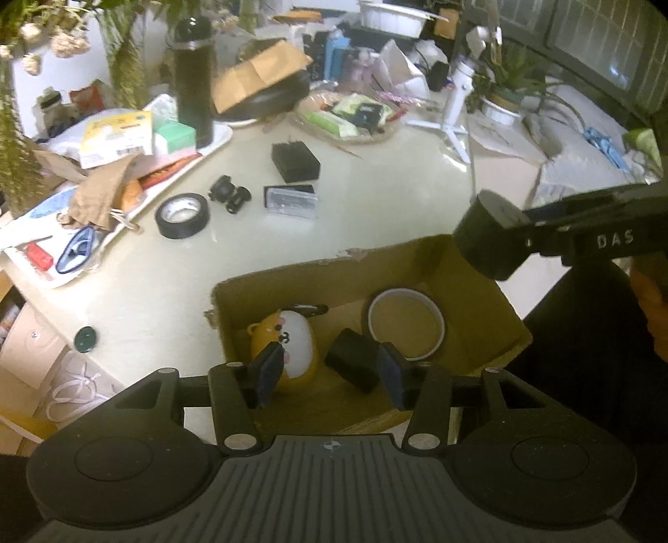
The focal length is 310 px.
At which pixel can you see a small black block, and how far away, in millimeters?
(353, 364), 242 millimeters

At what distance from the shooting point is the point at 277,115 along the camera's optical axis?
0.596 m

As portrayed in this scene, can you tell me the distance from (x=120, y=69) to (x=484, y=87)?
66.22 inches

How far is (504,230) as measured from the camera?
0.165m

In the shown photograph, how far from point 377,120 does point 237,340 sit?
1.667 feet

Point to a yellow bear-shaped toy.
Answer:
[288, 343]

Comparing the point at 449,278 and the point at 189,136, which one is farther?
the point at 189,136

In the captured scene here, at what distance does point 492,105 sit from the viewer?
1337mm

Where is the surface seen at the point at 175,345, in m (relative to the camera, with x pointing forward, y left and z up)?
(0.265, 0.148, -0.064)

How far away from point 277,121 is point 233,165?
19.0 centimetres

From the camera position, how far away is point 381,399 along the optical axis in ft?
0.834

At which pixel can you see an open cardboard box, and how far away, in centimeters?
(292,280), 25.2 centimeters

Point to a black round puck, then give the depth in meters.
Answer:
(487,236), 0.179 meters

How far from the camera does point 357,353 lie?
0.246 meters

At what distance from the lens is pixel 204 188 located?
1.374ft

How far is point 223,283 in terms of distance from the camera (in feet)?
0.731

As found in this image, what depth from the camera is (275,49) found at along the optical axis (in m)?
0.516

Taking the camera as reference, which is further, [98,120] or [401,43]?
[401,43]

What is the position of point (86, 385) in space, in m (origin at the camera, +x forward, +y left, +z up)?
(0.576, 0.627, -0.276)

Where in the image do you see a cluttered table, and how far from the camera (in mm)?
(376, 201), 443 mm

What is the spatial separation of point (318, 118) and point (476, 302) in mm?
454
